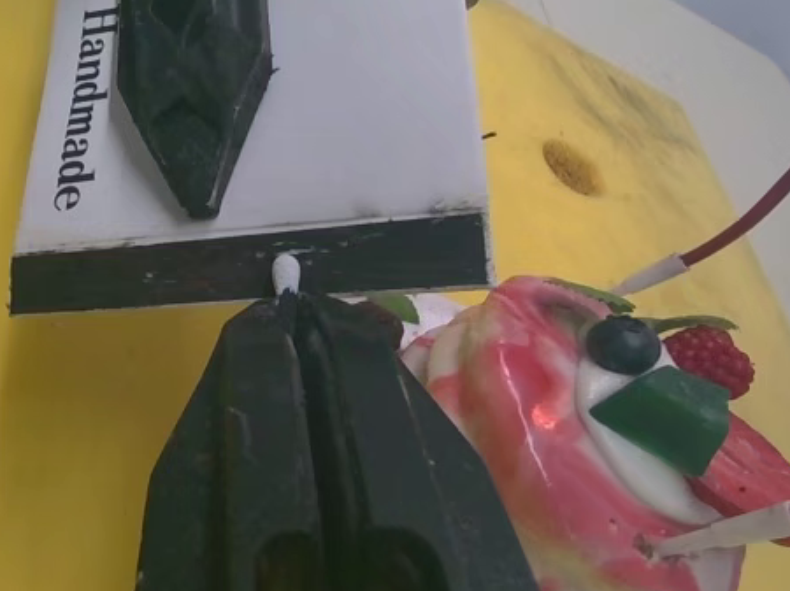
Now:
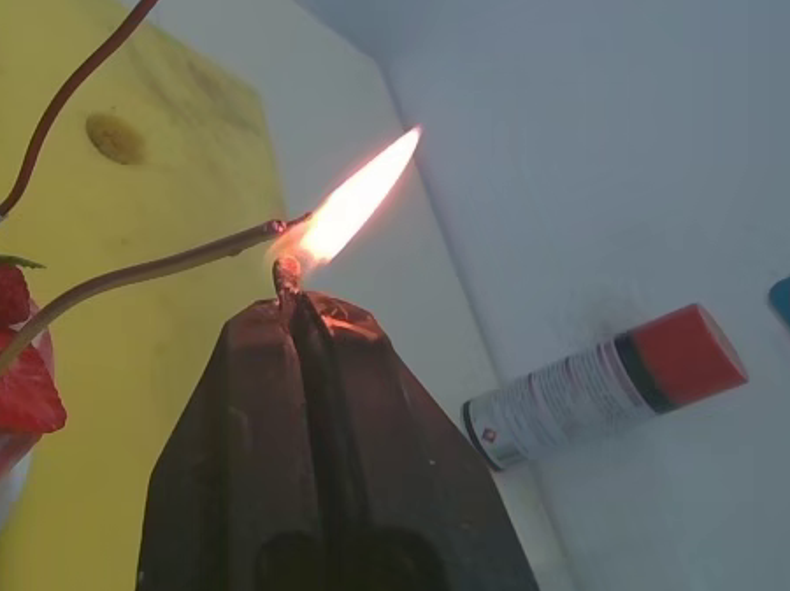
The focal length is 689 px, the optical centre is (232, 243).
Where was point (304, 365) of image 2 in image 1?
on the gripper
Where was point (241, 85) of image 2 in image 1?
[663, 98]
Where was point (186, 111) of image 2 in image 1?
[624, 131]
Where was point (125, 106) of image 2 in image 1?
[570, 130]
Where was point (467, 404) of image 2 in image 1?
out of view
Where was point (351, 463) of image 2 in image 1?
on the gripper
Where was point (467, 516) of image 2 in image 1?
on the gripper
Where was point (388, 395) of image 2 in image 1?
on the gripper
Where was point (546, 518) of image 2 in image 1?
out of view
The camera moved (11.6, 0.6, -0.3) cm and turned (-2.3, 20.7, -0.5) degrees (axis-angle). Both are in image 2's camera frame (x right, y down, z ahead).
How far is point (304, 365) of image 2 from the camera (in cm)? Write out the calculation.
Same point in image 1: it moves with the camera, so can't triangulate
Depth ≈ 7.9 cm
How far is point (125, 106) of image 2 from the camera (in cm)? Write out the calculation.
Same point in image 1: (570, 130)
Lens distortion: small
Corrected for the turn = (570, 130) rotated by (2.3, -20.7, 0.5) degrees = (300, 115)
Disparity in x = 300 − 125 = 175 px
Pixels from centre = 300 − 232 = 68 px
Depth = (focal length × move right − pixels from centre × move ahead) ÷ disparity = (689 × 11.6 − 68 × (-0.3)) ÷ 175 = (7992.4 − (-20.4)) ÷ 175 = 8012.8 ÷ 175 = 45.8 cm
